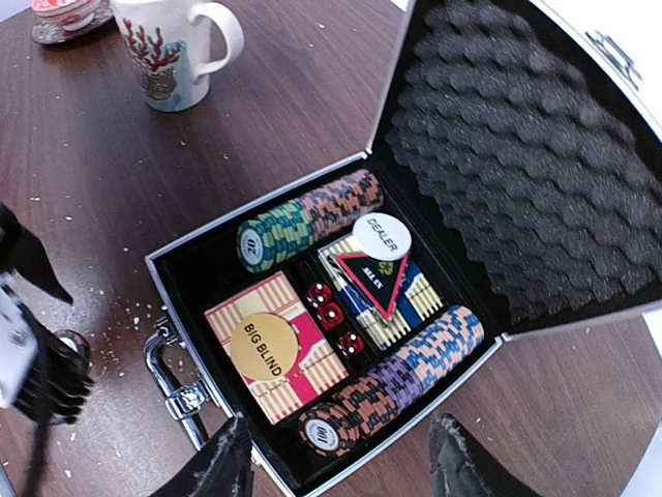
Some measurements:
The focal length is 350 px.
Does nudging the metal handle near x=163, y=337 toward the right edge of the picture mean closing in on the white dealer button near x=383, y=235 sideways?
Yes.

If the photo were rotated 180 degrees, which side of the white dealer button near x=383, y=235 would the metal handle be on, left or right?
Right.

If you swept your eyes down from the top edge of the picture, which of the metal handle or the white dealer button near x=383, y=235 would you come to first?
The white dealer button.

